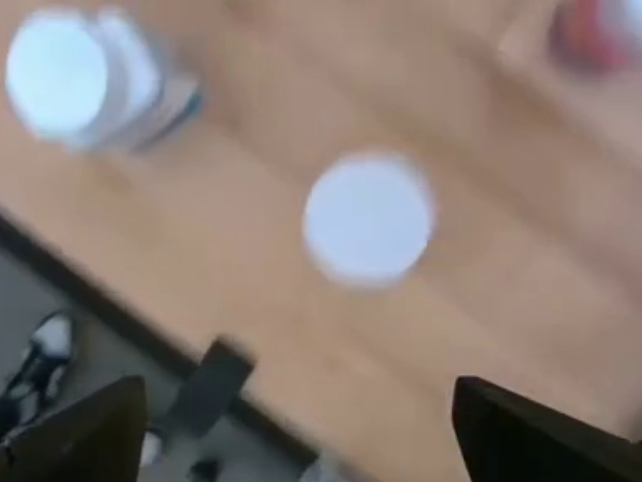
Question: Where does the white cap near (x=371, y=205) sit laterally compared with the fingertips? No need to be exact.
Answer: Right: 3 centimetres

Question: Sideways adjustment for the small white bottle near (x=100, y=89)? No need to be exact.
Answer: Left: 6 centimetres

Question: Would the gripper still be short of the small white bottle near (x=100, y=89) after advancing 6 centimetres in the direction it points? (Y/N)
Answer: Y

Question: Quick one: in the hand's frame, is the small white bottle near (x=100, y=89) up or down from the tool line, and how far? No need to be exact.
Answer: Up: 6 centimetres

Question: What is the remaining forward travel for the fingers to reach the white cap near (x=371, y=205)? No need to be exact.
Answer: 9 centimetres

